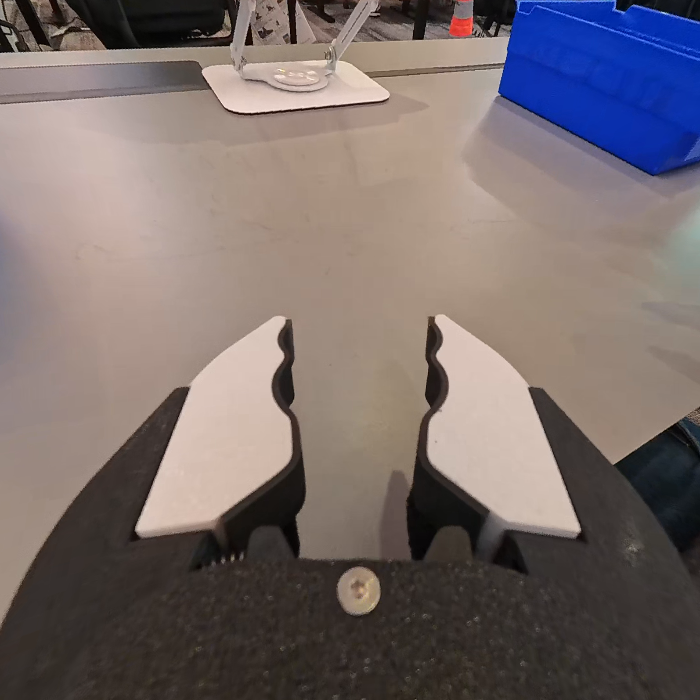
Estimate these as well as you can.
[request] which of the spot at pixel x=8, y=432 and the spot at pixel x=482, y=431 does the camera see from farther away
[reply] The spot at pixel x=8, y=432.
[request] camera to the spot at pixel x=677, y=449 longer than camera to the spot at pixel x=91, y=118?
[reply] No.
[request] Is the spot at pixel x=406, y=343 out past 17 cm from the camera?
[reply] Yes.
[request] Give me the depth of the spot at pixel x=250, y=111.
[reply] 41.8 cm.
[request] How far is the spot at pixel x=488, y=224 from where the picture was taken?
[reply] 31.3 cm.
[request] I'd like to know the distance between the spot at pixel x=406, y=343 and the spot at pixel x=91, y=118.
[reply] 42.9 cm.
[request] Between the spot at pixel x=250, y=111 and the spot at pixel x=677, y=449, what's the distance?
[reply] 57.0 cm.
